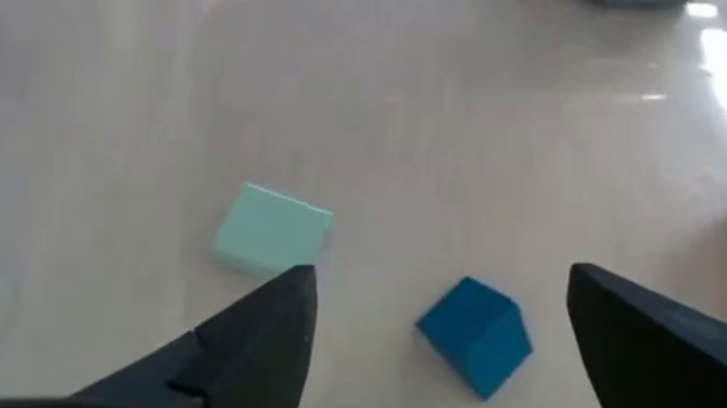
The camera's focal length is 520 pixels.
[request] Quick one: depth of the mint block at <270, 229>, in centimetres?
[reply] approx. 19.9 centimetres
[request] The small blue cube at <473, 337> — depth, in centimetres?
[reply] approx. 19.2 centimetres
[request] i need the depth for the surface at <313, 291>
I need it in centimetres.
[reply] approx. 10.5 centimetres
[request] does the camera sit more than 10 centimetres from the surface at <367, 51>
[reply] yep
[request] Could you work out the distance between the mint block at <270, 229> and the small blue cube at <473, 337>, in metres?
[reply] approx. 0.087 metres
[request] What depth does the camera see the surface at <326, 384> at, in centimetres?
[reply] approx. 19.6 centimetres
